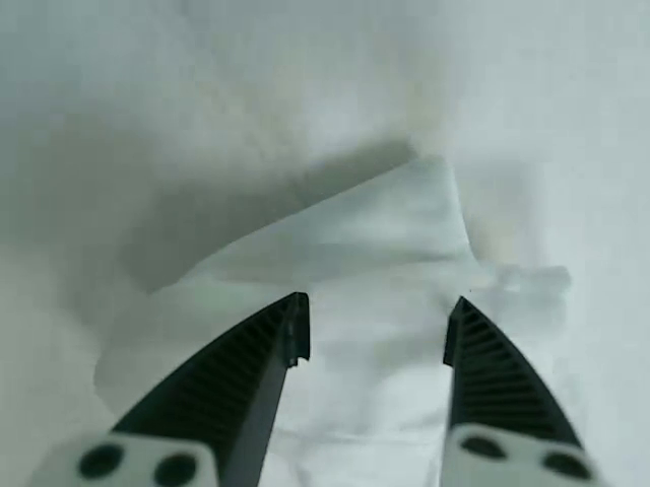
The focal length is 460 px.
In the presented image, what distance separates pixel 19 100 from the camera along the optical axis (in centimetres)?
14.0

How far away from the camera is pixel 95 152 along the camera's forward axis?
146 mm

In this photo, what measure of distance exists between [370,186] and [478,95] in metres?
0.043

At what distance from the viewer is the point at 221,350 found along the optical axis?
0.104 m

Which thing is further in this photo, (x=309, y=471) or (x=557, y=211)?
(x=309, y=471)

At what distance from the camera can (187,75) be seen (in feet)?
0.454

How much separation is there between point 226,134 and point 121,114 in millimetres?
32

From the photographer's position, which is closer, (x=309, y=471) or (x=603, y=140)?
(x=603, y=140)

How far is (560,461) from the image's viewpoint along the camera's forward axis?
0.241 ft

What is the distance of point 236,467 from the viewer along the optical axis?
8.0 cm

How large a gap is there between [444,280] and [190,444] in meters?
0.110

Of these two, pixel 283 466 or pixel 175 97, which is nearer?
pixel 175 97

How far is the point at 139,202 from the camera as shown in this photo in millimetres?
152

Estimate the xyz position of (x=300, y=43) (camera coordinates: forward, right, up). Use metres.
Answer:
(0.135, -0.010, 0.059)

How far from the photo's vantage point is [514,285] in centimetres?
16.9

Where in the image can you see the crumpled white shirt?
(387, 232)

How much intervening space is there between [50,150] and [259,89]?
0.069 m

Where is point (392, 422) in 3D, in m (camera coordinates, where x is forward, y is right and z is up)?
(0.188, 0.023, -0.073)
